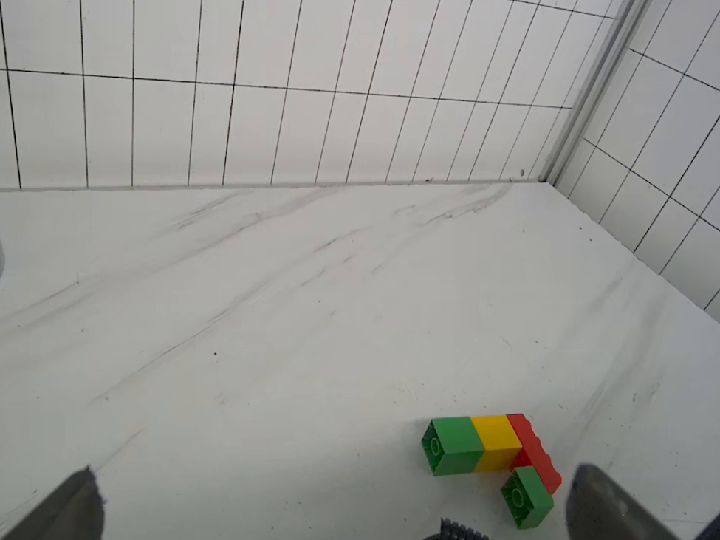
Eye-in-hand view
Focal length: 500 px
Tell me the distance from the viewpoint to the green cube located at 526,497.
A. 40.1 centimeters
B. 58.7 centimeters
A

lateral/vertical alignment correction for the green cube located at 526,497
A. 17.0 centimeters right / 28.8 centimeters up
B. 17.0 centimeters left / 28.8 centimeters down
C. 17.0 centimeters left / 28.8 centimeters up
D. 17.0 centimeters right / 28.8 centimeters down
D

